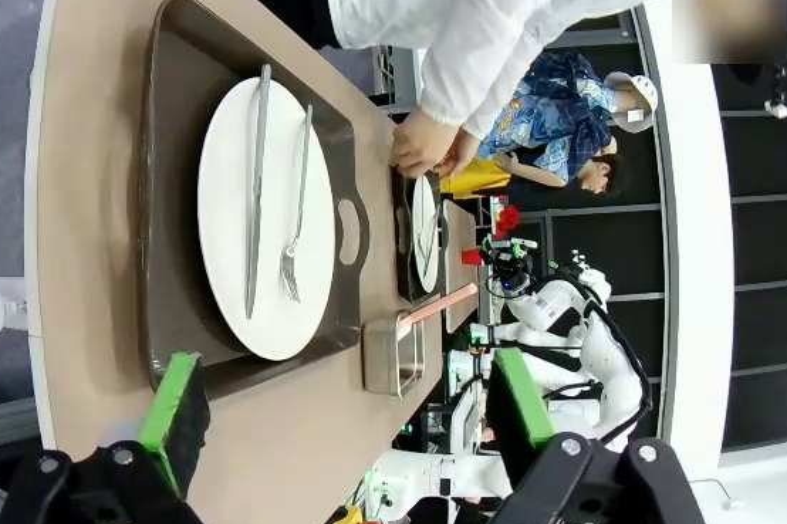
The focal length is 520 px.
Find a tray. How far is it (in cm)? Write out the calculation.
Pixel: (198, 56)
Edges: (253, 43), (253, 385)
Span in the image = 385 − 43 = 342 px
Actual span ≈ 28.6 cm
Depth = focal length × actual span ÷ span in the image = 520 × 28.6 ÷ 342 = 43.5 cm
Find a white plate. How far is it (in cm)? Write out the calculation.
Pixel: (280, 327)
Edges: (266, 127), (266, 358)
Span in the image = 358 − 127 = 231 px
Actual span ≈ 20.1 cm
Depth = focal length × actual span ÷ span in the image = 520 × 20.1 ÷ 231 = 45.2 cm
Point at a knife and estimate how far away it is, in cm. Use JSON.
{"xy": [264, 71], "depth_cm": 44.0}
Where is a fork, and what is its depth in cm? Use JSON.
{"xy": [287, 263], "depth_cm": 49.3}
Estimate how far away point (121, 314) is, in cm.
30.7
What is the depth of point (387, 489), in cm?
111.8
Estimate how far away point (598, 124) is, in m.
1.801
